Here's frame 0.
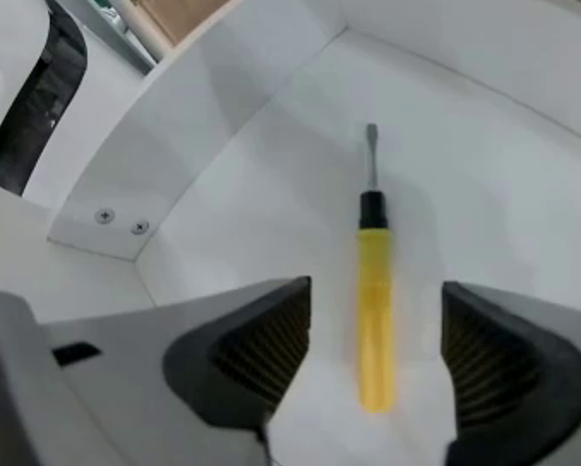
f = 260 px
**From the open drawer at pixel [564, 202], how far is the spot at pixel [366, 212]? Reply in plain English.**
The distance from the open drawer at pixel [564, 202] to the spot at pixel [366, 212] is 4.9 inches.

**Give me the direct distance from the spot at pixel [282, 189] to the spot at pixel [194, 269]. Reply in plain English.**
The spot at pixel [282, 189] and the spot at pixel [194, 269] sit about 3.5 inches from each other.

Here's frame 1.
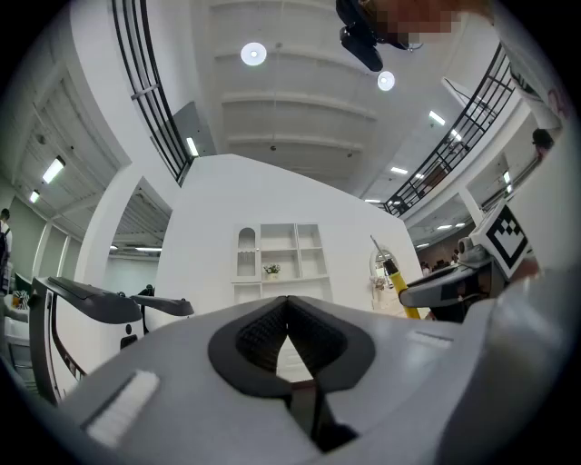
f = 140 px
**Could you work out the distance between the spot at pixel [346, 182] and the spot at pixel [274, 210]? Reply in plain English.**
Taking depth into account, the spot at pixel [346, 182] and the spot at pixel [274, 210] are 216.0 inches apart.

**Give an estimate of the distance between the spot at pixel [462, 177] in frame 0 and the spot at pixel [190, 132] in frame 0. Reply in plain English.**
The estimated distance from the spot at pixel [190, 132] in frame 0 to the spot at pixel [462, 177] in frame 0 is 7.4 inches.

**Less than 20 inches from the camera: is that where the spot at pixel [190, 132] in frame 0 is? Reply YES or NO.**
YES

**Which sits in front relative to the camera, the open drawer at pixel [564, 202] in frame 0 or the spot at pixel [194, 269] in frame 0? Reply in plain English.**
Comparing the open drawer at pixel [564, 202] in frame 0 and the spot at pixel [194, 269] in frame 0, the smaller distance from the camera belongs to the open drawer at pixel [564, 202] in frame 0.

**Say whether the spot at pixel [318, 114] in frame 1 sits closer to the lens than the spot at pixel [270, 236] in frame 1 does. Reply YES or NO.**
NO

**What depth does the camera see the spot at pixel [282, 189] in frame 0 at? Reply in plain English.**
Relative to the camera, the spot at pixel [282, 189] in frame 0 sits at a depth of 7.1 inches.

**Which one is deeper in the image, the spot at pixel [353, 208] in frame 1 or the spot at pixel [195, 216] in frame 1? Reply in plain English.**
Of the spot at pixel [195, 216] in frame 1 and the spot at pixel [353, 208] in frame 1, the camera is farther from the spot at pixel [353, 208] in frame 1.

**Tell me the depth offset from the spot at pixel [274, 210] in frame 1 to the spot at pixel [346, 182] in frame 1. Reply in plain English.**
Behind the spot at pixel [274, 210] in frame 1, at a greater camera distance, sits the spot at pixel [346, 182] in frame 1, by 162.0 inches.

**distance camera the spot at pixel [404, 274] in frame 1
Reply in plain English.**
The camera is separated from the spot at pixel [404, 274] in frame 1 by 67.8 inches.

